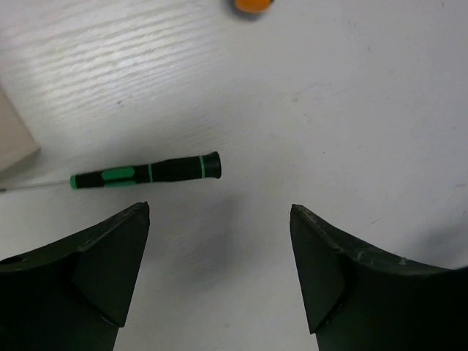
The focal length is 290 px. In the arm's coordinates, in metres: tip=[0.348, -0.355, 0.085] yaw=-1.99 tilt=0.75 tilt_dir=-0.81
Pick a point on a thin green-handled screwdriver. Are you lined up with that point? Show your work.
Thin green-handled screwdriver: at (199, 167)
Where the gripper would land, going straight down: (190, 182)
Offset right in the image ≈ 0.003 m
Offset up in the image ≈ 0.013 m
Image right, in the arm's axes = (cos(yaw), sin(yaw)) = (cos(-1.99), sin(-1.99)) = (-0.407, -0.913)
Image up, in the arm's axes = (-sin(yaw), cos(yaw)) = (0.913, -0.407)
Move = offset right × image right + offset up × image up = 0.003 × (-0.407, -0.913) + 0.013 × (0.913, -0.407) = (0.011, -0.008) m
Goal = tip + move = (0.348, -0.355) + (0.011, -0.008) = (0.359, -0.363) m
Distance to move = √(0.011² + (-0.008)²) = 0.014 m
Lined up (within 0.02 m)? 0.014 < 0.02, so yes
